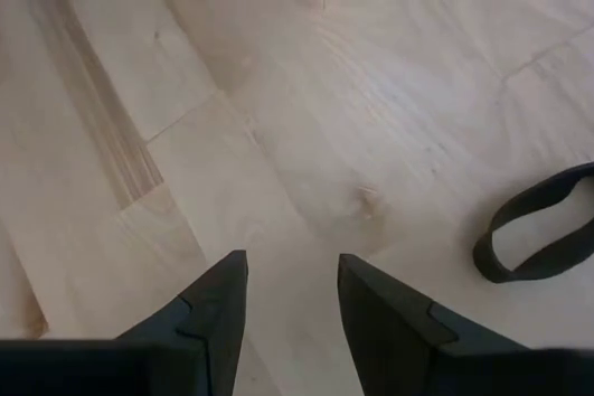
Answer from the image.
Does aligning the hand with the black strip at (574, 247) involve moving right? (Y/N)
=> Y.
